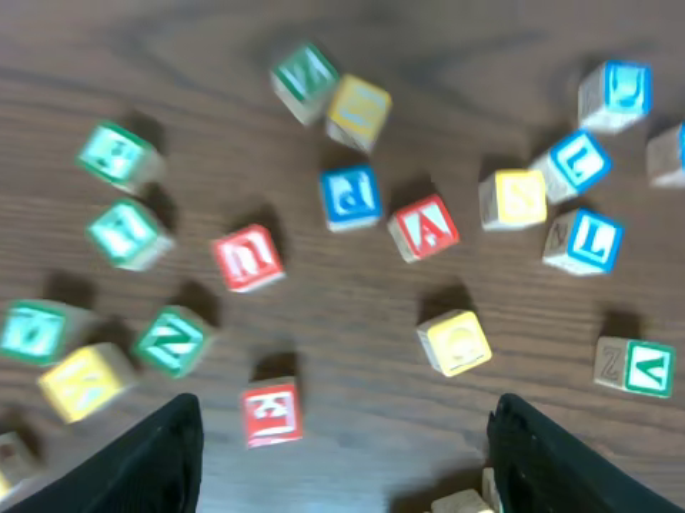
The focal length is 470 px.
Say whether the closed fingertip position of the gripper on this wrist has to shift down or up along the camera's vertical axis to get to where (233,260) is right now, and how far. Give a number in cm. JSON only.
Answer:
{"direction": "up", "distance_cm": 3.2}

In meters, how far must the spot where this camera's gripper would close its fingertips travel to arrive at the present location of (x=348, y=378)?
0.197

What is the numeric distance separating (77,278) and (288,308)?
13.1 cm

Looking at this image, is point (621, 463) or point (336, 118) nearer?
point (336, 118)

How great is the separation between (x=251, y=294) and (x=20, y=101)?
19.2 cm

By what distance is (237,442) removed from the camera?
0.280 metres

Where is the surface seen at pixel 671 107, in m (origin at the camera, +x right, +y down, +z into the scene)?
(0.232, -0.105, 0.323)

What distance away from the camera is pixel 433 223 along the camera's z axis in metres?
0.271

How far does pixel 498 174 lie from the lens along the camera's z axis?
0.910 feet

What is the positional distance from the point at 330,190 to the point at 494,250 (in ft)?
0.383

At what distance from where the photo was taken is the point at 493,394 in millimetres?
293

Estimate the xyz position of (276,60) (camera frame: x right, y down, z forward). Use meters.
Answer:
(-0.044, -0.130, 0.307)

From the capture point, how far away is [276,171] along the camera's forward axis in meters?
0.299

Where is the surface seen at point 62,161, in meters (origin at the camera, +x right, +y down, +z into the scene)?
(-0.177, -0.060, 0.290)

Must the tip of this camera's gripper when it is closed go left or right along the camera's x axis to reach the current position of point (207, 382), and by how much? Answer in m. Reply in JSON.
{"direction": "left", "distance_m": 0.081}

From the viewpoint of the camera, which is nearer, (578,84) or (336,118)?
(336,118)

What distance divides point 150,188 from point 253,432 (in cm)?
16.1

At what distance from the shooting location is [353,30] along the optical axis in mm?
313

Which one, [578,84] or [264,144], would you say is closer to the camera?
[264,144]

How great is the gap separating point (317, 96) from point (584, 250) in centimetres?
18.4

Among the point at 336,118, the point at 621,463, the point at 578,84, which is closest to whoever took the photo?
the point at 336,118

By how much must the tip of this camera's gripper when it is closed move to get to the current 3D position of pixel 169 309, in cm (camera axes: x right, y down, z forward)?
(-9.5, -0.4, 16.1)

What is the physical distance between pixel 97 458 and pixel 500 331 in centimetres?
26.9

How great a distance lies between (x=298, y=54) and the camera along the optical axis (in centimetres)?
27.7

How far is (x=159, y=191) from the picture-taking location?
292 mm

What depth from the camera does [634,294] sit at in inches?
12.08

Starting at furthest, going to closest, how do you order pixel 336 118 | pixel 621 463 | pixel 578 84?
pixel 578 84 → pixel 621 463 → pixel 336 118
